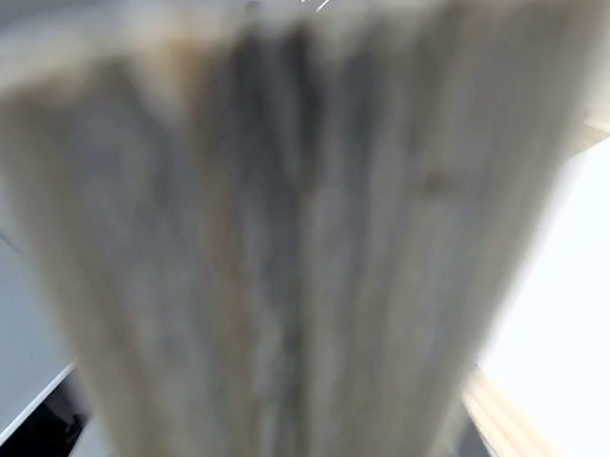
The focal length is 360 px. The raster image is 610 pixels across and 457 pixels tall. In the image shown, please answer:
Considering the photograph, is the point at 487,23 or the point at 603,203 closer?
the point at 487,23

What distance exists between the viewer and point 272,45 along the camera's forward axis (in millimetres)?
51

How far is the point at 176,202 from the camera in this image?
0.159 ft

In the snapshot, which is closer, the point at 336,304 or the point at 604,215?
the point at 336,304

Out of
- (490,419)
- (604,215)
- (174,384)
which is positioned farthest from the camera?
(604,215)

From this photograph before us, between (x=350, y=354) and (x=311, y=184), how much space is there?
2.4 centimetres

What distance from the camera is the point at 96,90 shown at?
4.9 cm

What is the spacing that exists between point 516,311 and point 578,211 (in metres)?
0.112

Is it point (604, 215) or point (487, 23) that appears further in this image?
point (604, 215)

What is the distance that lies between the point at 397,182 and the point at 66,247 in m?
0.046

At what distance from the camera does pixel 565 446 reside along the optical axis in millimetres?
176

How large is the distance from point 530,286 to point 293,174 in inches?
11.35

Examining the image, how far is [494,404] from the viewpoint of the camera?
216mm

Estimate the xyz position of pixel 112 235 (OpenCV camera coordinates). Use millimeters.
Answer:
(-26, 1, 47)

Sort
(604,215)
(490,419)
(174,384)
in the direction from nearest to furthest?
(174,384)
(490,419)
(604,215)

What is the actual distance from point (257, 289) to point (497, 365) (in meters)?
0.245

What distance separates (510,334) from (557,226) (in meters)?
0.119

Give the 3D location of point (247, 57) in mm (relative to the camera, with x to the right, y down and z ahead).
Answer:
(-8, -23, 51)

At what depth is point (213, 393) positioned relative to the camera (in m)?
0.047

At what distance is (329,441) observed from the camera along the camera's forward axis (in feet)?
0.159

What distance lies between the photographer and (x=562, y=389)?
0.201 metres

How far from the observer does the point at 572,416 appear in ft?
0.610

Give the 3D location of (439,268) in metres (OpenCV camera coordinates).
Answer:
(0.019, 0.006, 0.051)
